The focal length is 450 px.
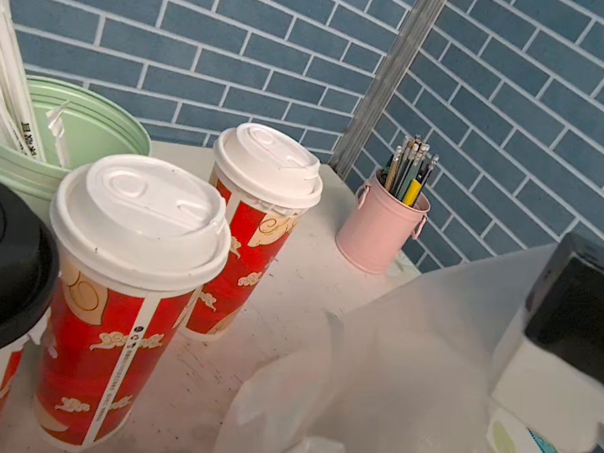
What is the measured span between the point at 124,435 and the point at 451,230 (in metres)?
0.59

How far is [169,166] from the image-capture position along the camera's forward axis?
0.27 metres

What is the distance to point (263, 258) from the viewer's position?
360 millimetres

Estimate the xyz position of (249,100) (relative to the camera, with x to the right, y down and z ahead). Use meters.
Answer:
(-0.083, -0.194, 0.751)

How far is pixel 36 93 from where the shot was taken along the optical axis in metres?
0.32

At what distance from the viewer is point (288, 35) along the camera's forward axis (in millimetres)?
707

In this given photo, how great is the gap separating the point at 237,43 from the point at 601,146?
0.53m

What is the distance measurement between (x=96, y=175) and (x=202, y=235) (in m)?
0.06

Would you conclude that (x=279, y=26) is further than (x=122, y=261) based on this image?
Yes

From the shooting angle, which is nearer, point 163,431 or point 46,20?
point 163,431

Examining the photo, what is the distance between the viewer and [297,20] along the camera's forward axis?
69.6cm

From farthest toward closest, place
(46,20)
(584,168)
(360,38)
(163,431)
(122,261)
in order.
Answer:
(360,38) → (584,168) → (46,20) → (163,431) → (122,261)

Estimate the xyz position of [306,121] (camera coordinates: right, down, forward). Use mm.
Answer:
(12, -190, 876)

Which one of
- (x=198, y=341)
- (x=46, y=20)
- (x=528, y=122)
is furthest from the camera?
(x=528, y=122)

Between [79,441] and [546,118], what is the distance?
66.4 centimetres

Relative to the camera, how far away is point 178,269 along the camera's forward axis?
0.763ft

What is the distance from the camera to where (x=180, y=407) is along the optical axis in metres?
0.36

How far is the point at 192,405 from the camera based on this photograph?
1.216 ft

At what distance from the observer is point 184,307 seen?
262 millimetres

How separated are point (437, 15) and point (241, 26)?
0.34m

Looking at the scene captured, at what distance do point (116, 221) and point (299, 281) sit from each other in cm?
35.1

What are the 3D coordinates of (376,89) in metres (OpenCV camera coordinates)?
(0.145, -0.242, 0.844)

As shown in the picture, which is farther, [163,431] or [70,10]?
[70,10]
